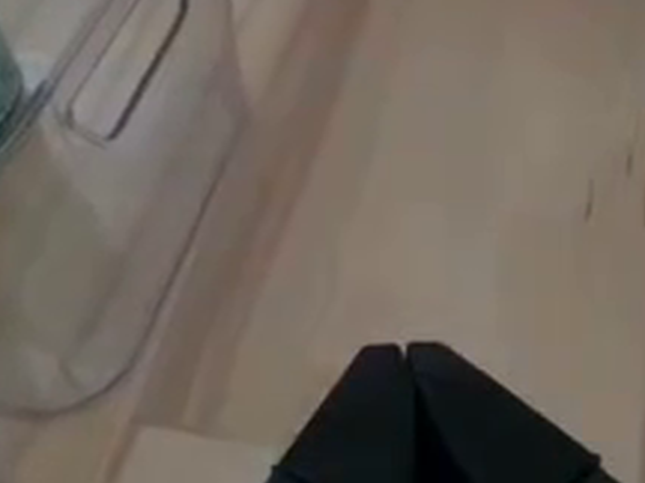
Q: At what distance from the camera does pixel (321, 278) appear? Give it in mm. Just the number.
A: 299
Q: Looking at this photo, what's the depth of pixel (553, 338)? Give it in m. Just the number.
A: 0.273
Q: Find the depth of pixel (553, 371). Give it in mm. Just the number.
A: 267
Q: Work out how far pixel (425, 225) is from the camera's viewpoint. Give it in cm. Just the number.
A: 30.5
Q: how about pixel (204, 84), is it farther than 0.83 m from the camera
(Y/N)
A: N
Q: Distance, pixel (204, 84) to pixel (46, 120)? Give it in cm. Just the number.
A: 6.2
